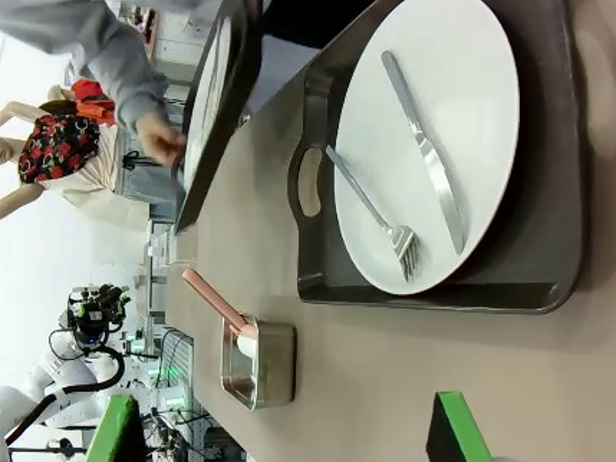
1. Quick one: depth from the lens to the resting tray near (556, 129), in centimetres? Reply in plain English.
Approximately 30.4 cm.
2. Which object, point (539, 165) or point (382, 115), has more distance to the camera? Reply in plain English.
Point (382, 115), it's more distant.
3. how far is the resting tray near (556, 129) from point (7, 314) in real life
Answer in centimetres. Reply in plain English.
That's roughly 468.1 cm.
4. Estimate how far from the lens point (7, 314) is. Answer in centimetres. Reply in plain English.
Roughly 398.8 cm from the viewpoint.
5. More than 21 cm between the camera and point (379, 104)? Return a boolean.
true
